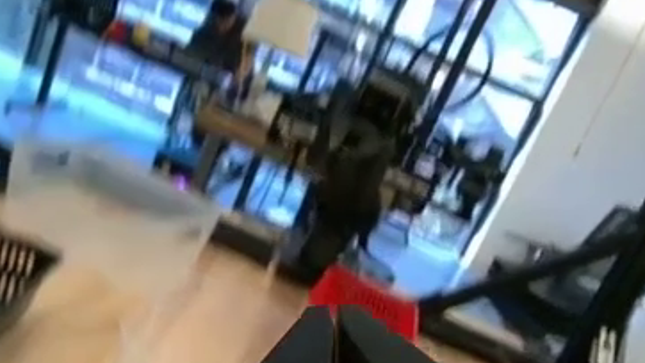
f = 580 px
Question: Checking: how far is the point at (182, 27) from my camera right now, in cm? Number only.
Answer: 401.2

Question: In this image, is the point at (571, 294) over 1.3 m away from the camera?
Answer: Yes

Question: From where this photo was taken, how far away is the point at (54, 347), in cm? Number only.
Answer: 39.2

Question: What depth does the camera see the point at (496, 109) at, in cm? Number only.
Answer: 394.2

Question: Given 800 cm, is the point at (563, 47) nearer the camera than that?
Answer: Yes

